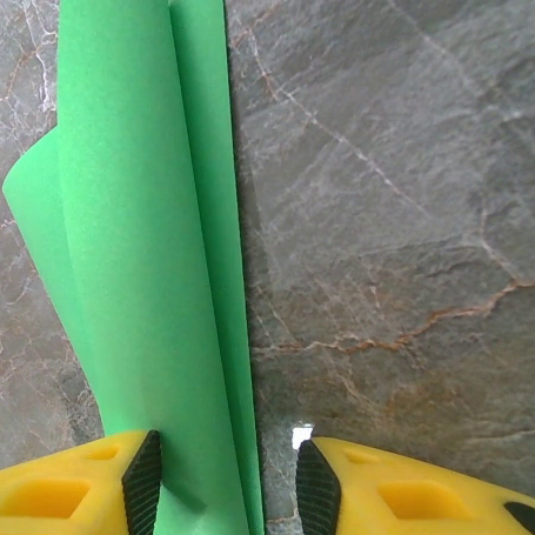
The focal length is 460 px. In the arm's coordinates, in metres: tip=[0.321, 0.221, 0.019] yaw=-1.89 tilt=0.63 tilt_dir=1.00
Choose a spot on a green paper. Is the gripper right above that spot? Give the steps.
Green paper: pixel (122, 196)
Spot straight below the gripper: (234, 451)
Gap right in the image ≈ -0.014 m
Gap up in the image ≈ 0.052 m
Image right, in the arm's axes = (cos(yaw), sin(yaw)) = (cos(-1.89), sin(-1.89)) = (-0.314, -0.949)
Image up, in the arm's axes = (-sin(yaw), cos(yaw)) = (0.949, -0.314)
Move = gap right × image right + gap up × image up = -0.014 × (-0.314, -0.949) + 0.052 × (0.949, -0.314) = (0.054, -0.003) m
Goal = tip + move = (0.321, 0.221) + (0.054, -0.003) = (0.375, 0.218) m
Length of the move = √(0.054² + (-0.003)²) = 0.054 m
Lined up (within 0.02 m)? 0.054 ≥ 0.02, so no
